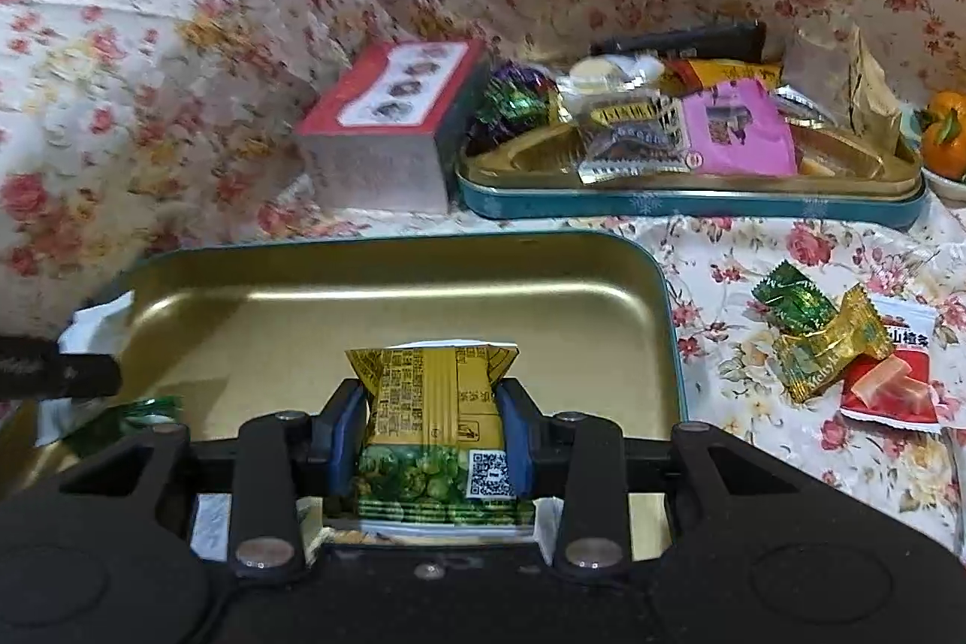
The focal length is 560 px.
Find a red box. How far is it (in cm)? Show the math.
Location: (379, 143)
Edges: (301, 122), (466, 127)
Size in pixels = √((466 - 301)² + (127 - 122)²) = 165 px
Physical size ≈ 10.9 cm
Distance from the camera = focal length × physical size / size in pixels = 560 × 10.9 / 165 = 37.0 cm
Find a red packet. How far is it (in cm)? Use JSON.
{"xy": [901, 400], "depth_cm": 16.4}
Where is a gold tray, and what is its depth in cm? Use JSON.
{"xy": [246, 333], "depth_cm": 29.9}
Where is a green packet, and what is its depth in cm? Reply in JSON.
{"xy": [801, 309], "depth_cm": 20.8}
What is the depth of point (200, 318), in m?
0.315
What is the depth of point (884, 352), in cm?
17.9
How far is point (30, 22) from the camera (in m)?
0.257
